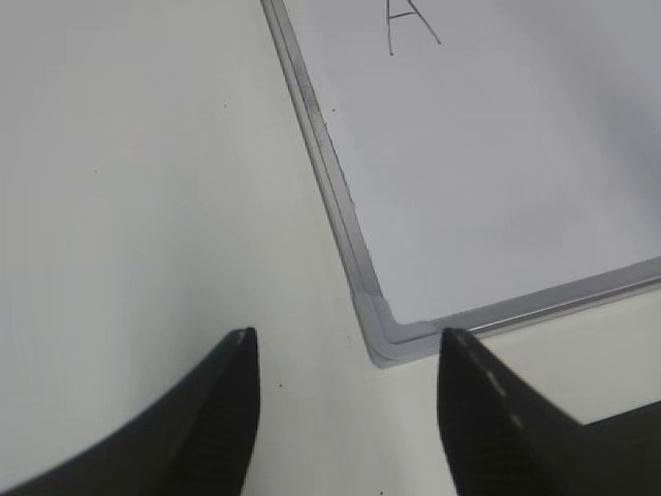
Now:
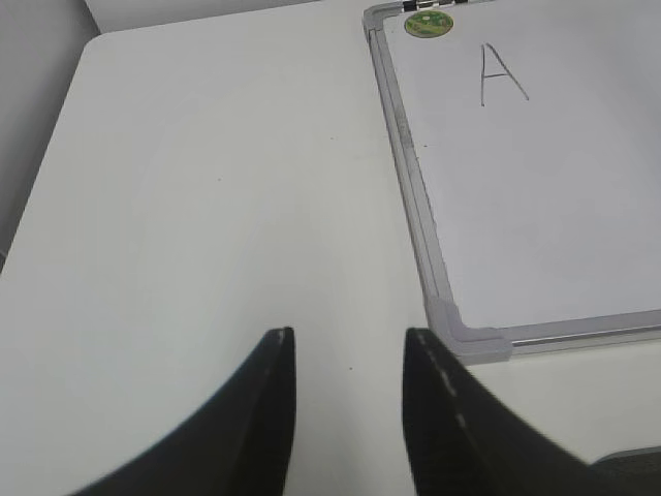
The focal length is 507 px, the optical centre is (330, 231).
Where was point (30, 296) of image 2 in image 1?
out of view
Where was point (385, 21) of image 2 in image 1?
out of view
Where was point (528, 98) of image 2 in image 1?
[439, 41]
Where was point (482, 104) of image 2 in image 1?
[391, 52]
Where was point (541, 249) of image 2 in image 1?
[467, 222]
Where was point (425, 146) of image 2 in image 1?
[332, 108]
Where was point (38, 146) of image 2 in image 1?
out of view
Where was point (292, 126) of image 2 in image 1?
[175, 93]
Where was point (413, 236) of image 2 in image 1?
[331, 221]
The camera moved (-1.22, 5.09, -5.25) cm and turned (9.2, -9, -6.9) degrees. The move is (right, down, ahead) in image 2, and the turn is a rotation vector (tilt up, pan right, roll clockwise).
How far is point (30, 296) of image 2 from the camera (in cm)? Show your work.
In image 1: out of view, so can't triangulate
Depth by eye ≈ 42.4 cm
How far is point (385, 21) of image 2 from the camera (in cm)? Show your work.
In image 1: out of view, so can't triangulate
Depth by eye ≈ 60.5 cm
